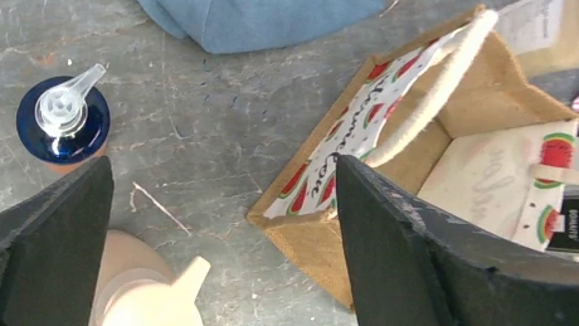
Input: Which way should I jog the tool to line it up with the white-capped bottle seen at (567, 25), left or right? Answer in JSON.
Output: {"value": "right"}
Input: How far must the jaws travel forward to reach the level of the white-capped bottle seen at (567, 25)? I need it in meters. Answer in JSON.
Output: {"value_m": 0.239}
